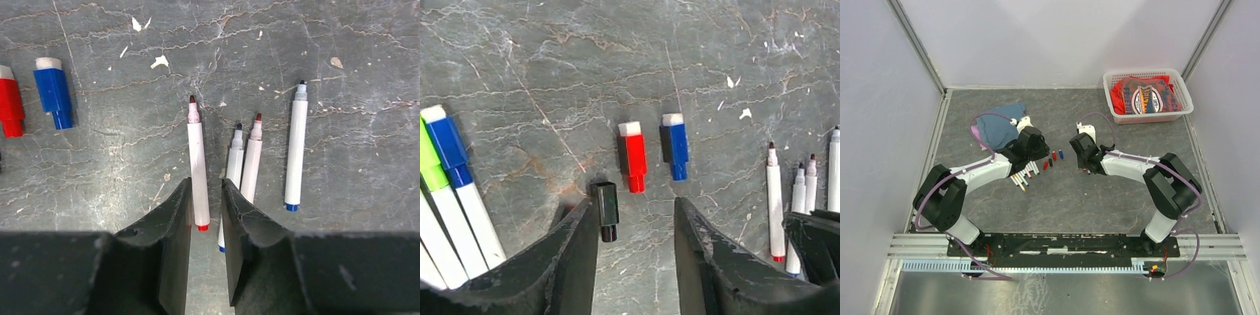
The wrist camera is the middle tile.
Distance from the fingertips to the red cap at pixel <631, 153>: 7.6 cm.
The blue cap at pixel <674, 146> lies to the gripper's right.
Moving straight along its axis, the tool tip reaches the level of the blue cap at pixel <674, 146> after 7.4 cm.
